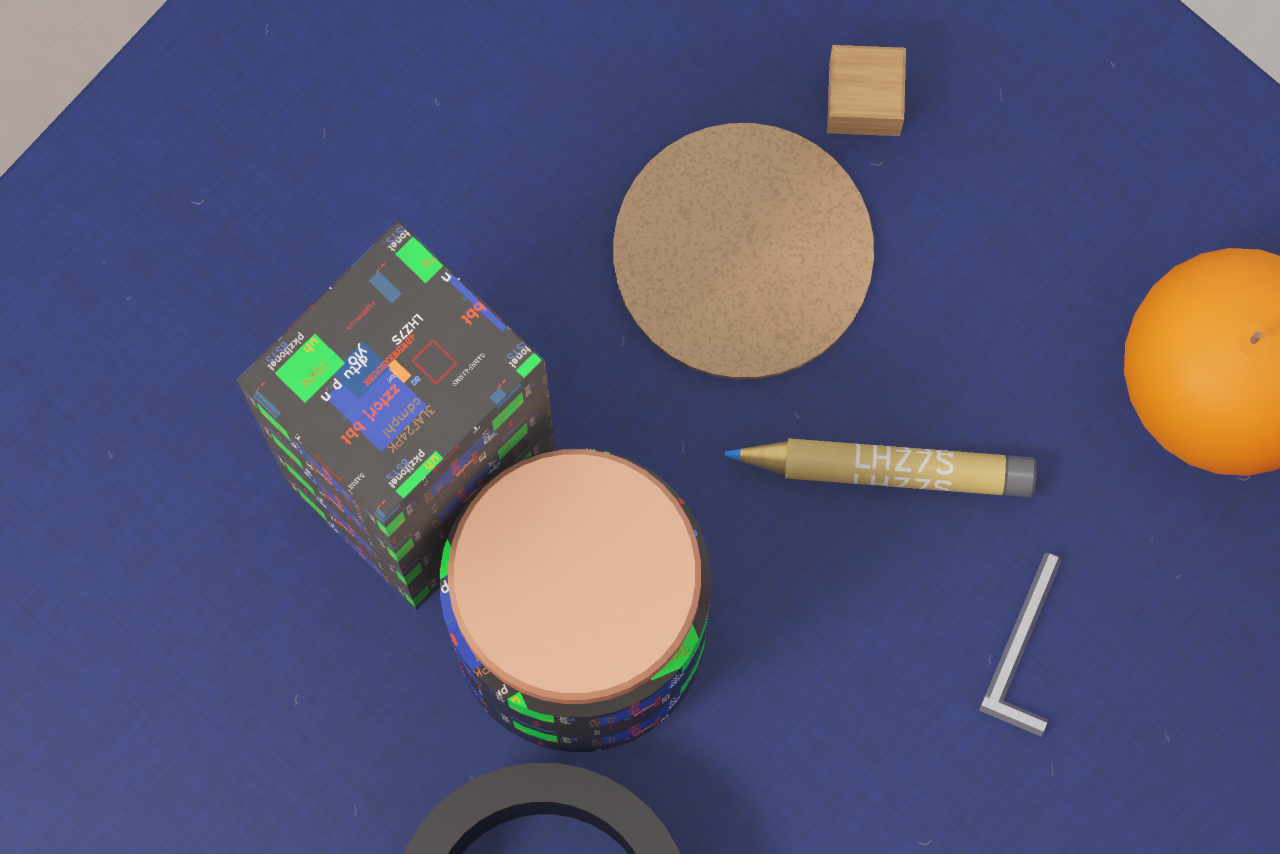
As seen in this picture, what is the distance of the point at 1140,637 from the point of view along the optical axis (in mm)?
1507

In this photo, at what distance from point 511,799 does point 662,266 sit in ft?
0.683

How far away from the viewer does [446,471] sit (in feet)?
4.382

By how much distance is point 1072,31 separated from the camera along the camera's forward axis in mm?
1548

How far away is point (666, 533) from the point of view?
4.523 feet

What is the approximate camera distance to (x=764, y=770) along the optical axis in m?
1.499

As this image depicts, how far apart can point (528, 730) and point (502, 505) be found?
110mm

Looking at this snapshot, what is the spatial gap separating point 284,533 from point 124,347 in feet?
0.295

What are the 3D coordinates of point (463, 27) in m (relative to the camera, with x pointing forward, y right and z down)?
(1.548, -0.065, -0.146)

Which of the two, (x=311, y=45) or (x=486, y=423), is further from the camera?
(x=311, y=45)

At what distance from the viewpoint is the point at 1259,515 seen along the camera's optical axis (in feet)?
4.972

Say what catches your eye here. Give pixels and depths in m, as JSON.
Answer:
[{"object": "hex key", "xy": [1016, 651], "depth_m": 1.501}, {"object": "cube", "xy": [866, 90], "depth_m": 1.517}]

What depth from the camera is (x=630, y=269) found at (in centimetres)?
152.8

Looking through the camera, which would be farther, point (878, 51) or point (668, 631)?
point (878, 51)

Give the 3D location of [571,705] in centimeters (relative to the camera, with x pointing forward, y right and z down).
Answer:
(138.5, -2.2, 9.1)

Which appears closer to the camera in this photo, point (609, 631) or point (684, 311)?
point (609, 631)

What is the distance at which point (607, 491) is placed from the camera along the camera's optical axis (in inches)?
54.37
